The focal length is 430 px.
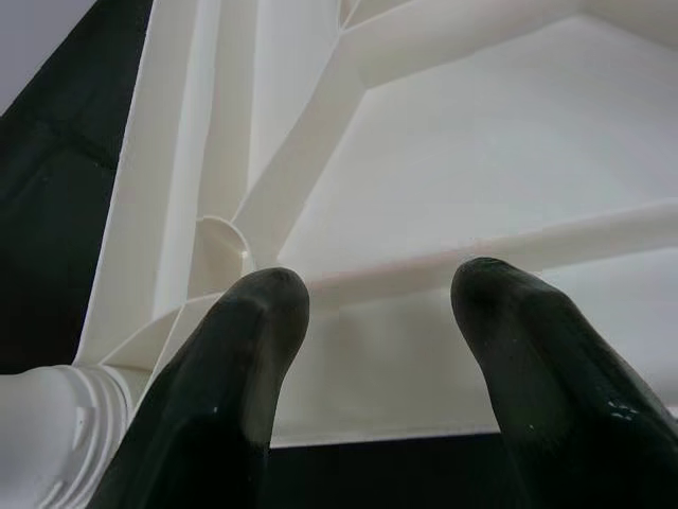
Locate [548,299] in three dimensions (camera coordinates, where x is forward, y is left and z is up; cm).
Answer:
(7.2, -3.4, -0.8)

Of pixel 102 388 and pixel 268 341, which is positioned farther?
pixel 102 388

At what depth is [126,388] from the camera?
0.484 ft

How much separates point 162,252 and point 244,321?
12.7 centimetres

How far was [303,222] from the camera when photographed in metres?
0.18

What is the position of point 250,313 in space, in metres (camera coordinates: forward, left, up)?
(0.072, 0.016, -0.010)

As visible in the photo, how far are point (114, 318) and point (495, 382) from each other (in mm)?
141

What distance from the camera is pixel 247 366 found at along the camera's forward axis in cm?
6.4

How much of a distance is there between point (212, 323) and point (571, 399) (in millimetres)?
55

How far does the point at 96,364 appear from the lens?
0.513 ft

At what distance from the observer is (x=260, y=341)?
0.07 m

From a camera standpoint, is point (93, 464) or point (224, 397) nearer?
point (224, 397)

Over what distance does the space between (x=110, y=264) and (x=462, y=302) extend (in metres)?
0.14

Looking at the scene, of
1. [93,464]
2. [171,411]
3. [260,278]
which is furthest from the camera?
[93,464]

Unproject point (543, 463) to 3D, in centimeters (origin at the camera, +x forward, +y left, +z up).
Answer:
(6.7, -3.1, -3.3)

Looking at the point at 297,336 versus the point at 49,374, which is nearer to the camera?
the point at 297,336

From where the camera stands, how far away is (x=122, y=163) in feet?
0.60

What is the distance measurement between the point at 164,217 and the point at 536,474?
169mm

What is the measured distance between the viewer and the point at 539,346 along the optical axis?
6.7 cm

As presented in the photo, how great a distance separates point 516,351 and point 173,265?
0.14 metres

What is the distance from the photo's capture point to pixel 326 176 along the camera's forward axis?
7.31 inches

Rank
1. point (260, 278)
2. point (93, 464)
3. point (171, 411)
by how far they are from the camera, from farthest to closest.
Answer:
point (93, 464), point (260, 278), point (171, 411)

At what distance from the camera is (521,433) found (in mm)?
73
